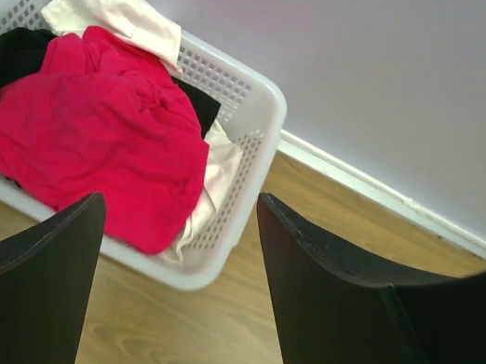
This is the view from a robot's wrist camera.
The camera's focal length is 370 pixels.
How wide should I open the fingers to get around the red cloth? 0.230 meters
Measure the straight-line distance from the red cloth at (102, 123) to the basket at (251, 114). 0.202 meters
